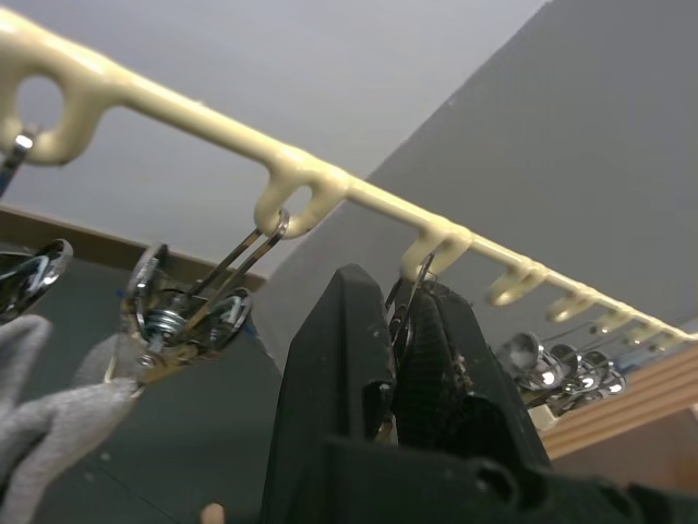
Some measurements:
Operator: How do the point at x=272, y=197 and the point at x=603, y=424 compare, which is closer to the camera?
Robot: the point at x=272, y=197
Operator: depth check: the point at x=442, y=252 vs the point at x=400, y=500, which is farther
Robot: the point at x=442, y=252
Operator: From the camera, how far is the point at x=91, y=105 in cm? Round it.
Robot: 7 centimetres
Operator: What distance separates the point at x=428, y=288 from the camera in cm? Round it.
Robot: 9 centimetres
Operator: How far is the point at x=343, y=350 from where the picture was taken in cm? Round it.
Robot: 7 centimetres
